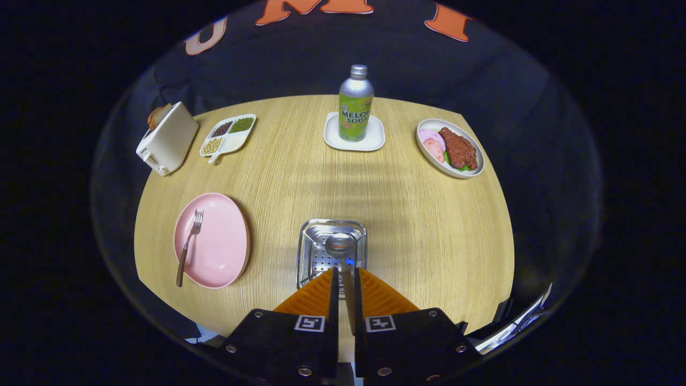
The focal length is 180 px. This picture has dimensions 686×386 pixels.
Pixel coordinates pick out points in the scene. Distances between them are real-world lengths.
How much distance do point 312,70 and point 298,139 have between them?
357 mm

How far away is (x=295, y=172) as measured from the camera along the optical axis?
0.338 m

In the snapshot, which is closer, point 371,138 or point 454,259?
point 454,259

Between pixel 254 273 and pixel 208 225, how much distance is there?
0.493ft

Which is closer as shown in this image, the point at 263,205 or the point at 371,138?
the point at 263,205

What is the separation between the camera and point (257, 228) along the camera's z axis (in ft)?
0.936

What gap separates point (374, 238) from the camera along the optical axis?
287mm

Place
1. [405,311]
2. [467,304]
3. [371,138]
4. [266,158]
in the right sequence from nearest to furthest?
1. [405,311]
2. [467,304]
3. [266,158]
4. [371,138]

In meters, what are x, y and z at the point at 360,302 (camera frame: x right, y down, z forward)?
(0.008, 0.070, 0.088)

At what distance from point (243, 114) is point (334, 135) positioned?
0.346 meters

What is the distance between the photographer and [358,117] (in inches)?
11.62

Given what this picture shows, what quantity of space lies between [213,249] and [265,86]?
0.668 m

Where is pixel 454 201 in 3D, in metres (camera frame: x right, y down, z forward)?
(0.222, 0.004, 0.319)

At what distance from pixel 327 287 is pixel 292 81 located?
71.2cm

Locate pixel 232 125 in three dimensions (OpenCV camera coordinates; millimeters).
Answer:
(-334, -249, 384)

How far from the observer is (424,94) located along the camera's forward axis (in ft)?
1.684

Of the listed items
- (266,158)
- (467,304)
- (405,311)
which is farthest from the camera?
(266,158)

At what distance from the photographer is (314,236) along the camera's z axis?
26.8 cm

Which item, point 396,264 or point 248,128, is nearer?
point 396,264

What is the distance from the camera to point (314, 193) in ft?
1.050

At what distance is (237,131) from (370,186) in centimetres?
38.8

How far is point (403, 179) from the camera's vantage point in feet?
1.113

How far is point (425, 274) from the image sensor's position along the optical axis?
10.19 inches
